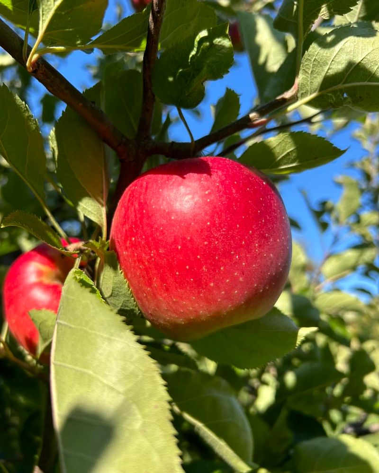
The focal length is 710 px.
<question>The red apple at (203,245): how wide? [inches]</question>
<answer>The estimated width of the red apple at (203,245) is 2.9 inches.</answer>
